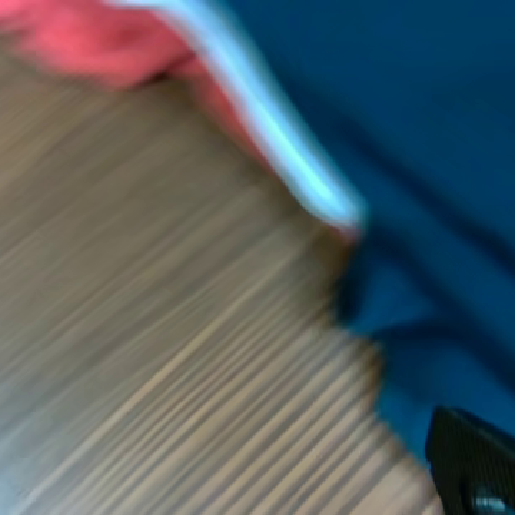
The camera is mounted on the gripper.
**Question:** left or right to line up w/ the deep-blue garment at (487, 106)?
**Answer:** right

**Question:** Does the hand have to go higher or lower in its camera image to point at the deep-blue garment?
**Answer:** up

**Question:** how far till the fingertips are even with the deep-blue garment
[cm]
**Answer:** 14.0

